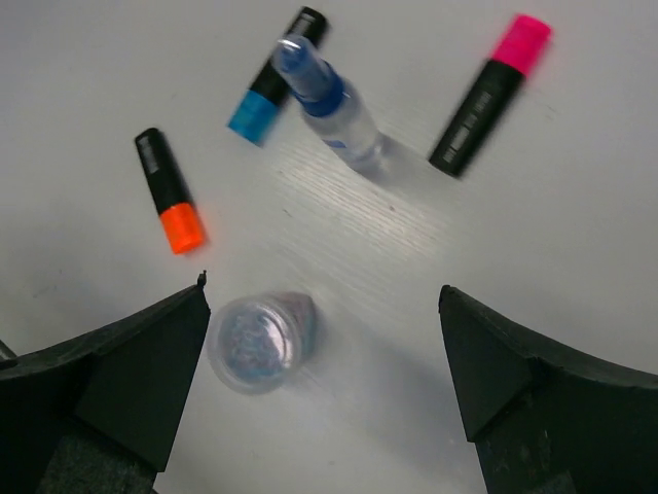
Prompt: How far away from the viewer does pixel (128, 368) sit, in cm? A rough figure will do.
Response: Looking through the camera, pixel (128, 368) is about 9 cm away.

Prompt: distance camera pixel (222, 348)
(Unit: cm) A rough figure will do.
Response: Pixel (222, 348) has a depth from the camera of 25 cm.

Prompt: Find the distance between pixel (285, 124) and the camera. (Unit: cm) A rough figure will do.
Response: From the viewpoint of this photo, pixel (285, 124) is 30 cm away.

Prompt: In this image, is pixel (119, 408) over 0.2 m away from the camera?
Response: no

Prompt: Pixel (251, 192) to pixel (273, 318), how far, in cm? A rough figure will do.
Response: The segment joining pixel (251, 192) and pixel (273, 318) has a length of 11 cm.

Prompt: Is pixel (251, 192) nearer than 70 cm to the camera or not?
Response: yes

